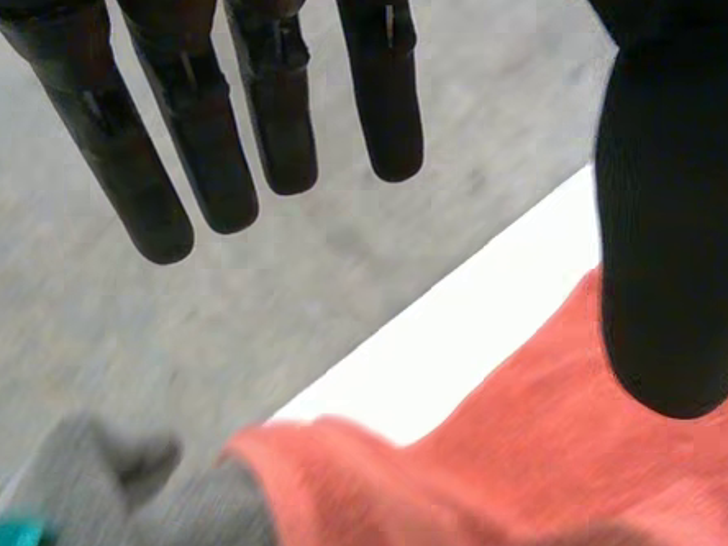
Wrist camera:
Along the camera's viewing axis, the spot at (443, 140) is 78.0cm out.
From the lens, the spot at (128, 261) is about 65.8cm away.
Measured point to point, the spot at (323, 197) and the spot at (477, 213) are 19.7cm apart.
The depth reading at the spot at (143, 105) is 66.1cm.
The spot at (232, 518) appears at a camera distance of 24.0cm.
